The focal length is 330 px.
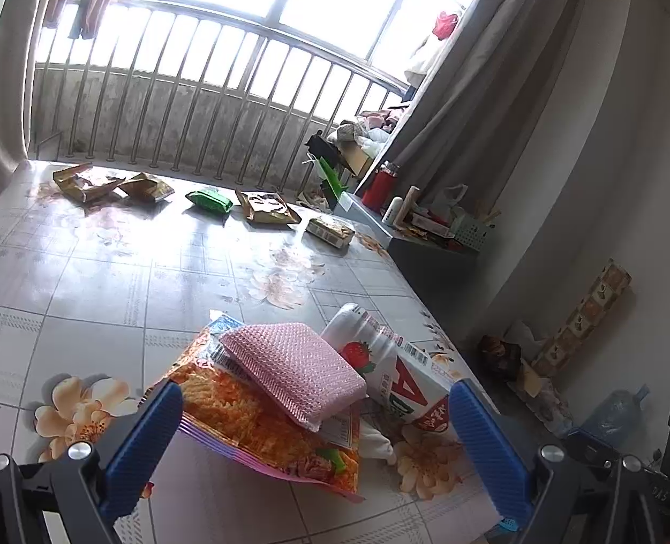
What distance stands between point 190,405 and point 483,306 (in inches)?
57.71

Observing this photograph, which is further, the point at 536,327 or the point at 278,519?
the point at 536,327

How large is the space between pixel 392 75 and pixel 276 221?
6.995ft

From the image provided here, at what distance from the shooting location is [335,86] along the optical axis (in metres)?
1.939

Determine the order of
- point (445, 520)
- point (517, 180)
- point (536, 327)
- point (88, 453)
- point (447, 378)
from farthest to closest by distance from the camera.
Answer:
1. point (536, 327)
2. point (517, 180)
3. point (447, 378)
4. point (445, 520)
5. point (88, 453)

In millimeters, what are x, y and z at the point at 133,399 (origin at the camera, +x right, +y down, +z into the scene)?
(-147, 92, 196)

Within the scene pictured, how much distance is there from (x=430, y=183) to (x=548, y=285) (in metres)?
0.866

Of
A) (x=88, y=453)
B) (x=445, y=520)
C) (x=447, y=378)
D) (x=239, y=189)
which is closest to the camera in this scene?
(x=88, y=453)

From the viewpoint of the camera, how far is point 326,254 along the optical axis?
0.541 meters

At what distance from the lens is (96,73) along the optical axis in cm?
128.0

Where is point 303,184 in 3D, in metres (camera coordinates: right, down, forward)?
(-0.220, -0.624, 2.302)

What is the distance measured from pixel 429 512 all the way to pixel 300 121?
86.17 inches

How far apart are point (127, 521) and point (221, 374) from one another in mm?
117

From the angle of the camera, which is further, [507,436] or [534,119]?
[534,119]

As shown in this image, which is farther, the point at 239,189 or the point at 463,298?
the point at 239,189

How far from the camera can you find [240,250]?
438 millimetres

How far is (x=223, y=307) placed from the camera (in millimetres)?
328

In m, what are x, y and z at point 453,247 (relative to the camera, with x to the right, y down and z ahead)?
(0.474, -0.103, 1.256)

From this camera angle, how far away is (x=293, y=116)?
198.1cm

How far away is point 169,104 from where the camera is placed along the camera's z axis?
1.617 metres

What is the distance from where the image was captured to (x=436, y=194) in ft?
4.640

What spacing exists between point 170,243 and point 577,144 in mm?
1503

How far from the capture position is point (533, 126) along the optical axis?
1.240m
